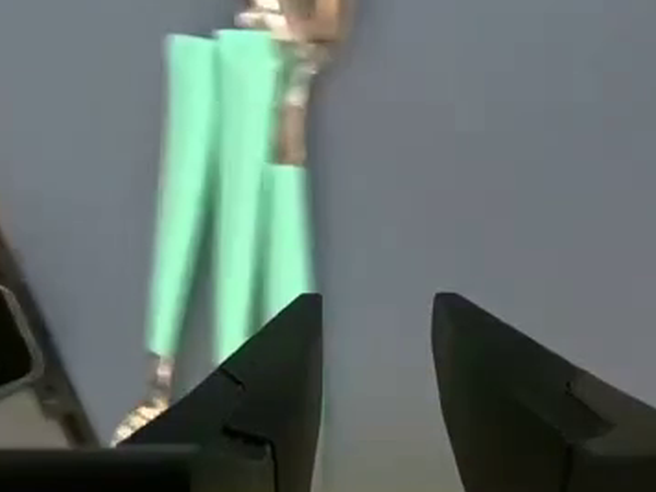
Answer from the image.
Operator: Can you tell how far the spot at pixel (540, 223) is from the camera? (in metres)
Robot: Roughly 0.160 metres from the viewpoint.
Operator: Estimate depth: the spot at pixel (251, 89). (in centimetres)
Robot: Somewhere near 17.9 centimetres.
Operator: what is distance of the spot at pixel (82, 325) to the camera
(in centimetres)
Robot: That's 24.8 centimetres.
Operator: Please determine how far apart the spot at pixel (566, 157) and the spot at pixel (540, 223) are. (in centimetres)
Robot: About 1.9 centimetres.
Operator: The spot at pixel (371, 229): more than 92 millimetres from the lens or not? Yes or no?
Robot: Yes.
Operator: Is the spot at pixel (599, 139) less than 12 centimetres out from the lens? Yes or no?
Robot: No.
